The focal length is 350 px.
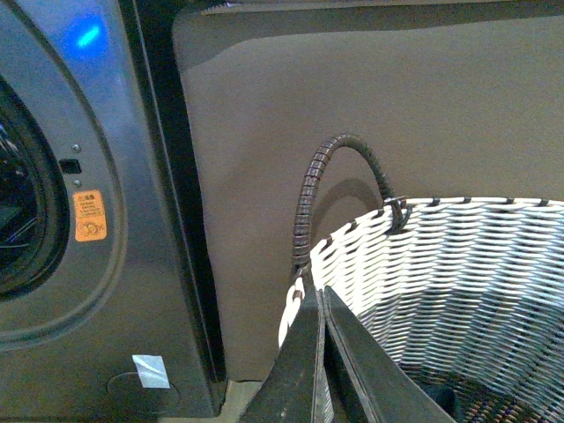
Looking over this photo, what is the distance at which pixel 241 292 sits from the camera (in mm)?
442

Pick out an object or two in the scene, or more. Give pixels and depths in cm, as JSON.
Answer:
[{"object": "dark wrapped handle", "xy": [315, 169], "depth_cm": 24.4}]

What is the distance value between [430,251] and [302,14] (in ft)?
0.862

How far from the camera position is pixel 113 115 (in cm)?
31.3

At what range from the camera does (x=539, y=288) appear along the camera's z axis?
1.269 feet

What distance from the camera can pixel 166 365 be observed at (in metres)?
0.068

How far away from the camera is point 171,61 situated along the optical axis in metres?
0.322

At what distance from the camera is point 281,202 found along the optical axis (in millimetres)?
374

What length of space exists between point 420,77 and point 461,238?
0.564ft

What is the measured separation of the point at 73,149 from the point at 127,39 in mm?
121

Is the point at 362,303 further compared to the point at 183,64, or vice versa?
the point at 362,303

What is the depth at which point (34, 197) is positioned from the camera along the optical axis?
380 mm

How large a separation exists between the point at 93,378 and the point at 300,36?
52.0 centimetres

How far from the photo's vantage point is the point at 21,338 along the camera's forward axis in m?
0.465

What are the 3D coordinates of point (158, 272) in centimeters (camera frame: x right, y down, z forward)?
(-14.2, 6.5, 40.0)

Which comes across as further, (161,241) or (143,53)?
(161,241)

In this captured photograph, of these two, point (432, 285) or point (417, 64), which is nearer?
point (417, 64)

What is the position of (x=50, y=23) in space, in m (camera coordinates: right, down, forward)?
(-0.184, -0.153, 0.277)
